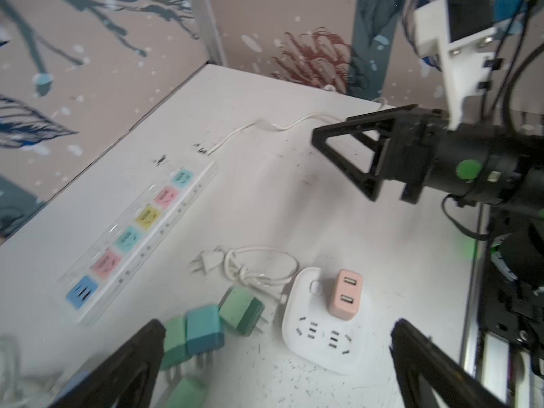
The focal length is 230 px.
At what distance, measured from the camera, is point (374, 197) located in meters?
0.185

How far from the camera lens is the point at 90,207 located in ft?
1.477

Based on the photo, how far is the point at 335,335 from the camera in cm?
26.3

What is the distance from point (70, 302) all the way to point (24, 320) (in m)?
0.101

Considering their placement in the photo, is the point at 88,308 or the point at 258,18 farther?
the point at 258,18

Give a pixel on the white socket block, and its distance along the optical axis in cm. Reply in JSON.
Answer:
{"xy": [322, 349], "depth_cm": 25.8}

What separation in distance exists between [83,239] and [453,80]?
551 mm

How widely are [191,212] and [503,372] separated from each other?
45.6 centimetres

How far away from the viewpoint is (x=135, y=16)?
20.45 inches

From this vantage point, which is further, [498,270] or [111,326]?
[111,326]

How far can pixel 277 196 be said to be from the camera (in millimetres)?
405

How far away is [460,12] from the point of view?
154mm

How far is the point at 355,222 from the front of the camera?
1.181 feet

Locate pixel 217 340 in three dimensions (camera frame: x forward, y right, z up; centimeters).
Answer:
(28.2, -6.6, -15.4)

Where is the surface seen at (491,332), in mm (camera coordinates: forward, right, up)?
(262, 253, -138)

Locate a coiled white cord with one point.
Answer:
[254,269]

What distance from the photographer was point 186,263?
0.364m

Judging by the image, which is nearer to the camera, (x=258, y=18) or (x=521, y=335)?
(x=521, y=335)

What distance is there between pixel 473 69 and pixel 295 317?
0.278m
